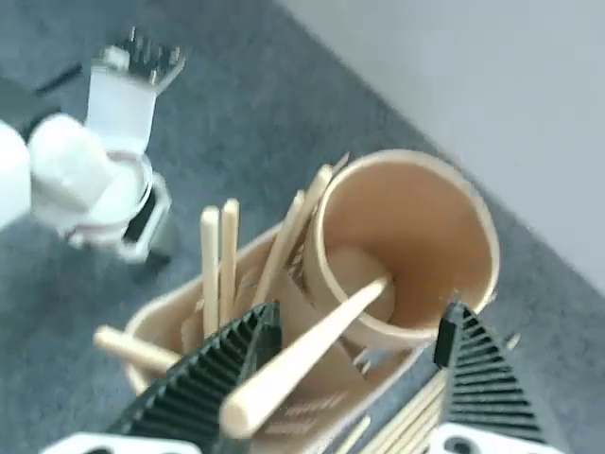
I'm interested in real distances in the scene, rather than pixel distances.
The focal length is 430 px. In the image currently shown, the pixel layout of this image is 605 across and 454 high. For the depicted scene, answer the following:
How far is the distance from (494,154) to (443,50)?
11.3 centimetres

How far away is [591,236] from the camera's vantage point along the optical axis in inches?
16.15

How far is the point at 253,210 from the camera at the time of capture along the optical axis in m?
0.367

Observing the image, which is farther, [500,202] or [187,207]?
[500,202]

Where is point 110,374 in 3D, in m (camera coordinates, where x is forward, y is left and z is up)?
(0.282, 0.133, -0.096)

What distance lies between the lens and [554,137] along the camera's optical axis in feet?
1.239

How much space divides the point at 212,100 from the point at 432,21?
0.712 feet

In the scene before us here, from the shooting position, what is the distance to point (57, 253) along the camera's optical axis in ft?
1.007

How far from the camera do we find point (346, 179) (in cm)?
17.7

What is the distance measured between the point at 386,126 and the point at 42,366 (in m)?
0.374

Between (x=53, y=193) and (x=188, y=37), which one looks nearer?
(x=53, y=193)

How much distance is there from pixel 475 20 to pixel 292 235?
0.984 feet

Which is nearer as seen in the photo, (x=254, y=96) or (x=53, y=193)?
(x=53, y=193)

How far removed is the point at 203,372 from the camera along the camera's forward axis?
0.308ft

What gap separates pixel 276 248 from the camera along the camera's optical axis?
0.178m

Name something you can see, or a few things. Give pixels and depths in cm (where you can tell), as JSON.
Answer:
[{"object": "chopstick", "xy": [303, 357]}, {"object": "paper cup", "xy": [416, 217], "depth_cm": 20.6}]

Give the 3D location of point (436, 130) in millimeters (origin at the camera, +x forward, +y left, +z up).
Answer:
(456, -132, 103)

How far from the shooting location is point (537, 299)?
415 millimetres
